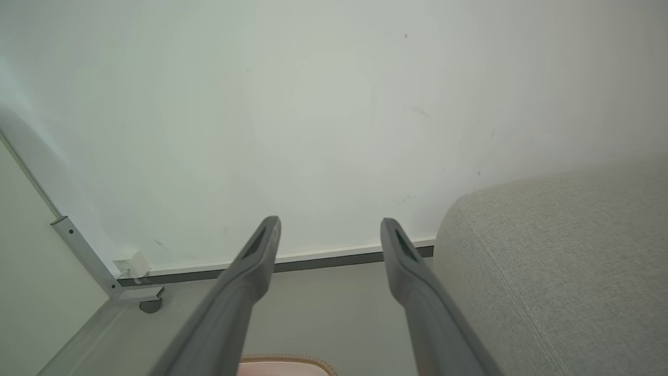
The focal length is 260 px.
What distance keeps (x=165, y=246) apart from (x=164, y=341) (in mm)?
326

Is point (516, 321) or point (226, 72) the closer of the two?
point (516, 321)

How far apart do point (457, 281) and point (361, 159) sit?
1.285ft

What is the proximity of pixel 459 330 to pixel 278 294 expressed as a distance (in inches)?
31.28

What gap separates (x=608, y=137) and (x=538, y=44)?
291 mm

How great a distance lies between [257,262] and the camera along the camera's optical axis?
0.08 metres

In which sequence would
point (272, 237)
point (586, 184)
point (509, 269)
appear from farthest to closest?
point (586, 184) → point (509, 269) → point (272, 237)

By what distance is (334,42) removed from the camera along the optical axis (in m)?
0.54

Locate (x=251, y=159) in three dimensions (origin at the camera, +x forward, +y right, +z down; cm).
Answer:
(69.0, -21.9, -13.2)

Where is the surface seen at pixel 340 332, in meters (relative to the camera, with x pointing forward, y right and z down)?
(0.634, 0.019, 0.311)

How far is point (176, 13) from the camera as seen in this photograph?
0.54 m

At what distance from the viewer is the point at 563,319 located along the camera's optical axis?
0.722 ft

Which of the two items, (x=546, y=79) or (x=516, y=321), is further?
(x=546, y=79)

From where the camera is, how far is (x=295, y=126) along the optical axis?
0.63 metres

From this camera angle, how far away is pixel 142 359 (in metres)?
0.69

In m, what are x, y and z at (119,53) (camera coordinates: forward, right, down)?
(0.586, -0.510, -0.373)

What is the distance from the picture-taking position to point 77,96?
65.1 centimetres

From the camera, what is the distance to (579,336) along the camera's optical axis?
205mm

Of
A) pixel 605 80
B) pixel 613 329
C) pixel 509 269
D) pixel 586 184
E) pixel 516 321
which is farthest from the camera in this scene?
pixel 605 80

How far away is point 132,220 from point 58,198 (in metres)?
0.28

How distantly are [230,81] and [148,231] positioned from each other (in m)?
0.60

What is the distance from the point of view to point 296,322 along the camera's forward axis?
69.1cm

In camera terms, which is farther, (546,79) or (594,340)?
(546,79)
